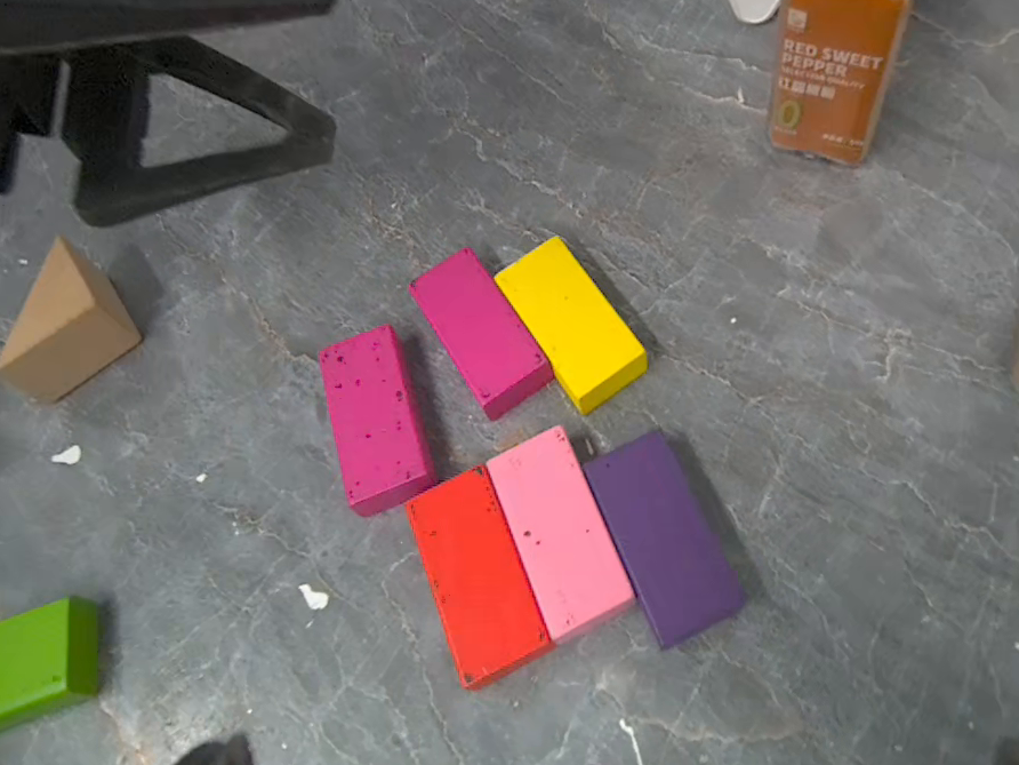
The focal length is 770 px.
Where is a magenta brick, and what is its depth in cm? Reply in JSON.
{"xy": [459, 296], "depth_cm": 29.3}
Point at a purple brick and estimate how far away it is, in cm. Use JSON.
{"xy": [681, 573], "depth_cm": 24.0}
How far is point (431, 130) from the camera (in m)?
0.349
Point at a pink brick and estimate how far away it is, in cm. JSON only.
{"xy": [384, 453], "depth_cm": 26.6}
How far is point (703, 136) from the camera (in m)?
0.336
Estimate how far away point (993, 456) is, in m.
0.265
